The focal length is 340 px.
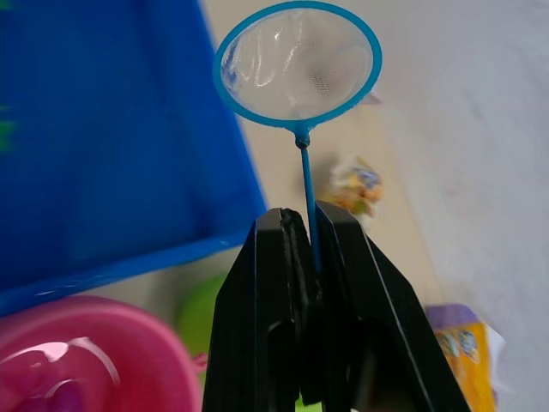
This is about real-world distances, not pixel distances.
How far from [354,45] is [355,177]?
0.267 m

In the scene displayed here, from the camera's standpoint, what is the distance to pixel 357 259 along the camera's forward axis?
0.066 metres

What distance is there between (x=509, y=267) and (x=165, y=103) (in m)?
0.580

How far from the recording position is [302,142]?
0.155 meters

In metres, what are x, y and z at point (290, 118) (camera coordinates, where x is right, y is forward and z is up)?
(0.007, 0.152, 0.039)

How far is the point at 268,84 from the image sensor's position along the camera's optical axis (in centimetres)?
16.0

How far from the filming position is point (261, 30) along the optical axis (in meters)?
0.163

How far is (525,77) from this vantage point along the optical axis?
1.699ft

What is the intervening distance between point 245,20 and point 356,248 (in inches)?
5.53

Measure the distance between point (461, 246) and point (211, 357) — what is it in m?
0.640

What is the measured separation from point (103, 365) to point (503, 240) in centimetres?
59.9

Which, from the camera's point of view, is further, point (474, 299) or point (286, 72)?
point (474, 299)

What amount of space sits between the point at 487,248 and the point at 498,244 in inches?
0.73

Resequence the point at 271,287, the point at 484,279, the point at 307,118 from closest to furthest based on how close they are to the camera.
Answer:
the point at 271,287 < the point at 307,118 < the point at 484,279

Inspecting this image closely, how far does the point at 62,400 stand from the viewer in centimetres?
19.0

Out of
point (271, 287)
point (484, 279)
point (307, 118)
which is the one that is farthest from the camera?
point (484, 279)

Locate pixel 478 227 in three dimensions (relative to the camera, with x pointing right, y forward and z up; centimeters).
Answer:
(35.3, 57.6, -4.1)

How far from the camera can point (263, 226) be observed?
0.256ft

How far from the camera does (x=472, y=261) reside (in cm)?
58.4

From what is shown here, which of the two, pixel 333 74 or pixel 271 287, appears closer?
pixel 271 287

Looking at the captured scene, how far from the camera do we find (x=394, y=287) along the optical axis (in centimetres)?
6.3

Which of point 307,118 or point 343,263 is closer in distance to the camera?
point 343,263

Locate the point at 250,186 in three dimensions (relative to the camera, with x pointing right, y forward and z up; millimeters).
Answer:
(-18, 247, 12)
